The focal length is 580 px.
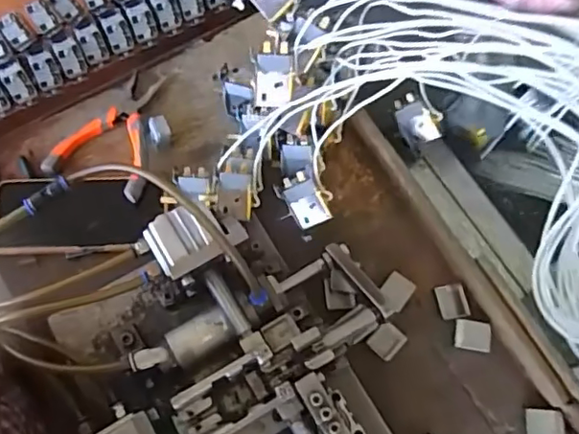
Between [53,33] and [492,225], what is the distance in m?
0.49

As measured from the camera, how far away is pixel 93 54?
58.0cm

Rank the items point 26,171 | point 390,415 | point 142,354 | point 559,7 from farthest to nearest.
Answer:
point 26,171 > point 390,415 > point 142,354 > point 559,7

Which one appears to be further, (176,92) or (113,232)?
(176,92)

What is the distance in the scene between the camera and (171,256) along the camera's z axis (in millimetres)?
471

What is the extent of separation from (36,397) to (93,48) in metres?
0.34

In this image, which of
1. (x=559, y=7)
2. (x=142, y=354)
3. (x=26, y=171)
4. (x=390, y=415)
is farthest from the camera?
(x=26, y=171)

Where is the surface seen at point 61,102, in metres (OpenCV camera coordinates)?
(-0.244, -0.122, 0.604)

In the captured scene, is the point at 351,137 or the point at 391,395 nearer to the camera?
the point at 391,395

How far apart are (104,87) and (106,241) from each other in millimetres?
182

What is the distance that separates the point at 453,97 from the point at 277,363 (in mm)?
317

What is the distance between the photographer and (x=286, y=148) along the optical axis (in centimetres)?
54.1

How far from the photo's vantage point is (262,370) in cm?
46.9

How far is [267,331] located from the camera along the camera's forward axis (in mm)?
512

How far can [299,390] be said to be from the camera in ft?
1.44

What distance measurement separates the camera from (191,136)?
23.59 inches

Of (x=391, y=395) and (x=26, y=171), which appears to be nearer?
(x=391, y=395)

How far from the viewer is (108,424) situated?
45.9 centimetres

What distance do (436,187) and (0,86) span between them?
1.502ft

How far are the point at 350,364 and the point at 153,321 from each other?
18.6 centimetres

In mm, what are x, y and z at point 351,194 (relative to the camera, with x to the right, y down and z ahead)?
(62, -22, 593)

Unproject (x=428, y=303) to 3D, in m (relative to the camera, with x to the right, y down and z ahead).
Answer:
(0.130, 0.082, 0.553)

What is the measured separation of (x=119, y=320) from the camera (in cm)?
52.2
